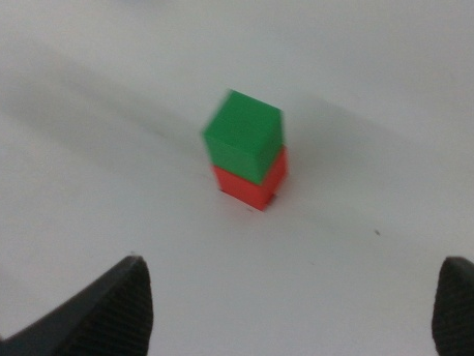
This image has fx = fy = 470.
I'm curious how wide the small matte green cube is.
Close to 6.4 centimeters.
Say the depth of the small matte green cube.
Looks like 38.2 centimeters.
